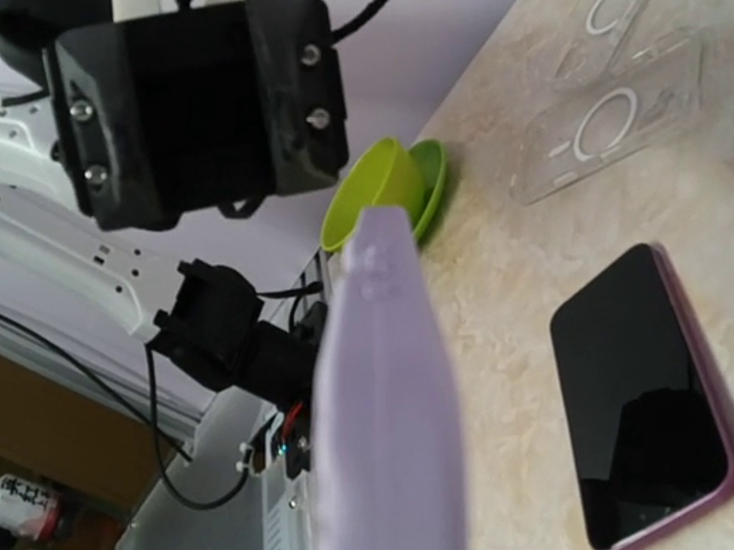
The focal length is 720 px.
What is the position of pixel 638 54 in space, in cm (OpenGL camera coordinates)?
(17.6, 14.3, -43.8)

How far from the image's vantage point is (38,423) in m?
1.519

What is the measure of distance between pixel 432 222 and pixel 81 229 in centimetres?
27.9

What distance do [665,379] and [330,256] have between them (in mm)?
525

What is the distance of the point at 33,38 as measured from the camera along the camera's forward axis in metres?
0.284

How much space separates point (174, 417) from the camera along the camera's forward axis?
0.897 metres

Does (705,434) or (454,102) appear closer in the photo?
(705,434)

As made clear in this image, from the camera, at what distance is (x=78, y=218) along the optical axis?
52.7cm

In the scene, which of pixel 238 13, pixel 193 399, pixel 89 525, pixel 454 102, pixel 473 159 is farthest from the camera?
pixel 89 525

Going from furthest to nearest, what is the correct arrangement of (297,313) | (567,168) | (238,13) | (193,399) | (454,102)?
(193,399)
(297,313)
(454,102)
(567,168)
(238,13)

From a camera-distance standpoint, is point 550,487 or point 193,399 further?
point 193,399

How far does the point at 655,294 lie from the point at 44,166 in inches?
12.69

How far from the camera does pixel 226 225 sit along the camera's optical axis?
2.655 ft

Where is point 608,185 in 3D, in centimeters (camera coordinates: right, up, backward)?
(14.0, 5.1, -40.2)

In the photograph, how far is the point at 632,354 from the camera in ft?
1.023

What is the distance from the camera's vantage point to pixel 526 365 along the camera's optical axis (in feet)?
1.281

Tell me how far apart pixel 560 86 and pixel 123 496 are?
143.2 cm

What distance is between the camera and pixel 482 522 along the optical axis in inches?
14.03

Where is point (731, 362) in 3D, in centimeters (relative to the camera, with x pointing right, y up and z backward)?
(14.7, -3.6, -27.0)

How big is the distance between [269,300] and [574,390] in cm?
55.7

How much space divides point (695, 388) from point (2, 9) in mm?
325

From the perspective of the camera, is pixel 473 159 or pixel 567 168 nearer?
pixel 567 168

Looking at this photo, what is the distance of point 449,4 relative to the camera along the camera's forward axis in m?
0.716
